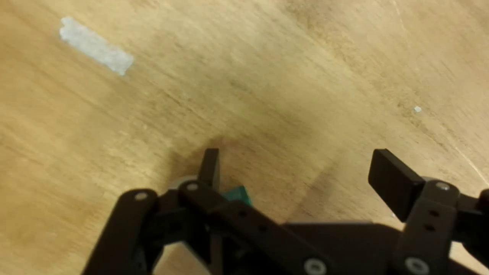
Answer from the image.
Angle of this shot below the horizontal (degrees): 77
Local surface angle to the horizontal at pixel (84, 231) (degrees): 0
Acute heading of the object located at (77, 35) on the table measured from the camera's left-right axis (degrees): 33
